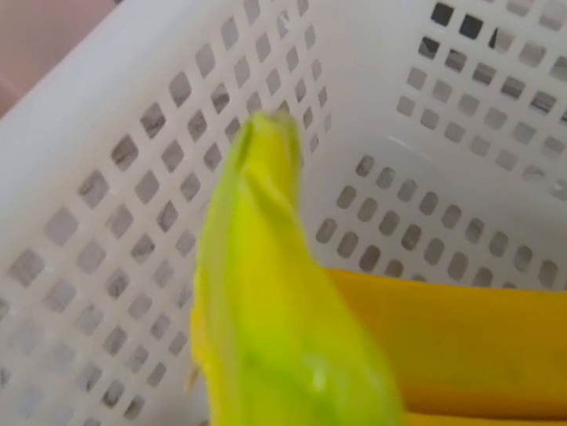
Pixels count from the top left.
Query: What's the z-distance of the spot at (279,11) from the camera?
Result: Around 13.8 cm
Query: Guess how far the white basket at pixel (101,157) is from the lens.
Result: Around 10.9 cm
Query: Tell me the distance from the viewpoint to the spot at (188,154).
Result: Around 13.1 cm
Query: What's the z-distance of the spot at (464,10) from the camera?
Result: Around 16.3 cm
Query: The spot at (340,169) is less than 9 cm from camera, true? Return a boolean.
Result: False
